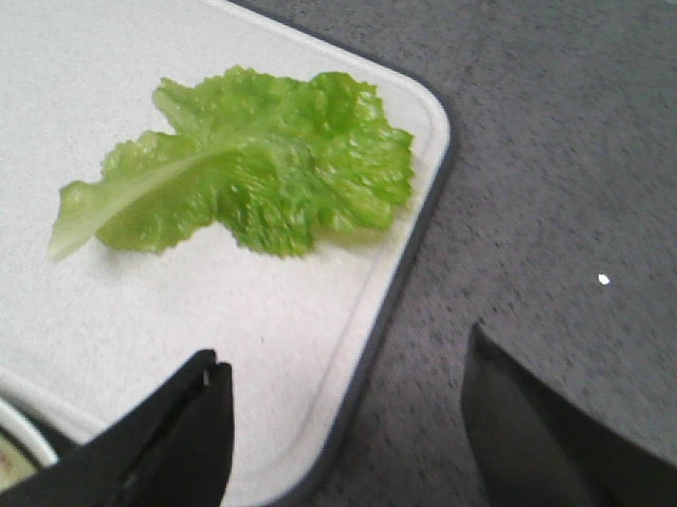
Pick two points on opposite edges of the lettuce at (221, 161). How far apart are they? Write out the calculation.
Real size ≈ 13.9 cm
Endpoints: (102, 162), (411, 161)
Size in the image = √((411 − 102)² + (162 − 161)²) = 309 px
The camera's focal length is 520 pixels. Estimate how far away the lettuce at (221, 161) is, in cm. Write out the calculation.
Depth = focal length × real size / size in the image = 520 × 13.9 / 309 = 23.4 cm
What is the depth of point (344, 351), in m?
0.219
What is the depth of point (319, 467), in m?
0.196
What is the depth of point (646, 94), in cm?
34.2
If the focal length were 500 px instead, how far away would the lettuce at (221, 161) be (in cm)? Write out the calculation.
Depth = focal length × real size / size in the image = 500 × 13.9 / 309 = 22.5 cm
